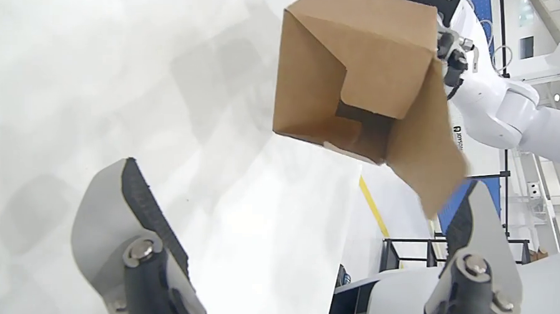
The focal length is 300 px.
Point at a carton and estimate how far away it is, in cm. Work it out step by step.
Position in the image: (361, 90)
Endpoints: (282, 30), (449, 122)
Apparent size = sqrt((449 - 282)**2 + (122 - 30)**2) = 191 px
Physical size ~ 10.0 cm
Distance = focal length * physical size / apparent size = 300 * 10.0 / 191 = 15.7 cm
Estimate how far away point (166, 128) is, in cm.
20.6
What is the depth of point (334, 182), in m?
0.47
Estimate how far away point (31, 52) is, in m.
0.14
